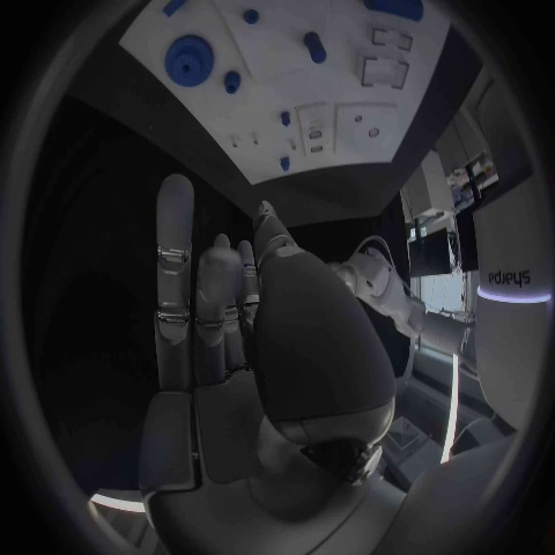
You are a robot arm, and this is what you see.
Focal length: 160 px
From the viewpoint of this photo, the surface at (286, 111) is 20.3cm away.
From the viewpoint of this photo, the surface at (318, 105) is 18.7cm away.
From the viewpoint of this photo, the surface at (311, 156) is 30.8cm away.
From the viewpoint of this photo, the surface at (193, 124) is 20.2cm away.
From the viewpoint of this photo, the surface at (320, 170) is 36.2cm away.
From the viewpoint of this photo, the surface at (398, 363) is 104.7cm away.
